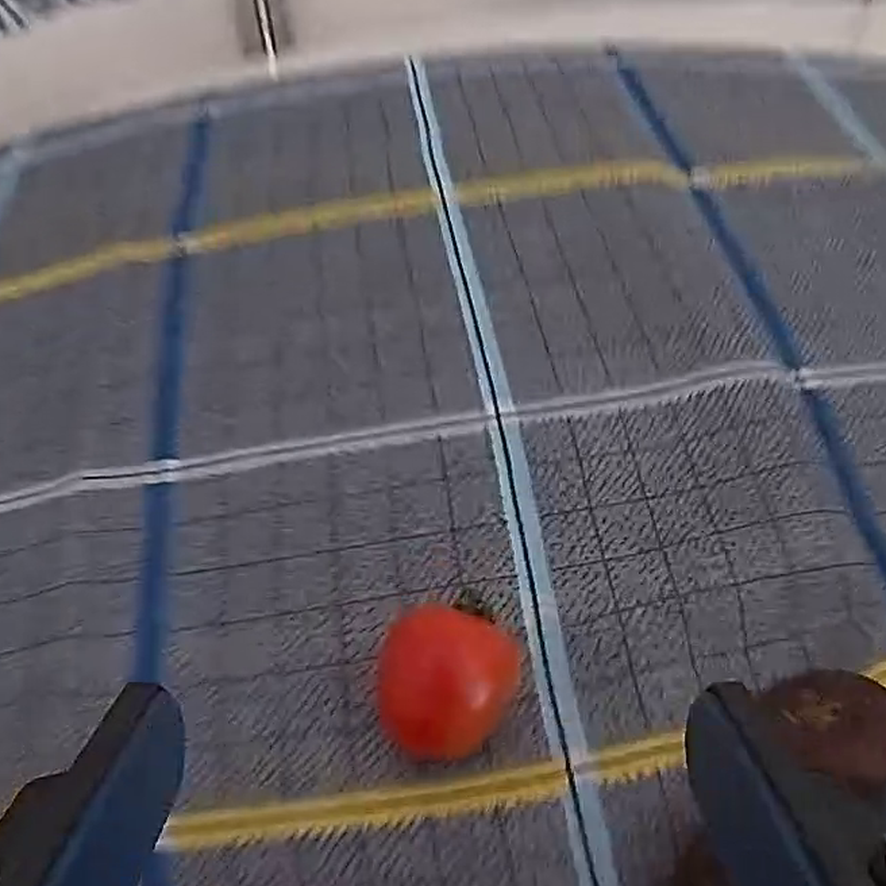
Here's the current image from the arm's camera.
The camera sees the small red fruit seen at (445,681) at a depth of 7 inches.
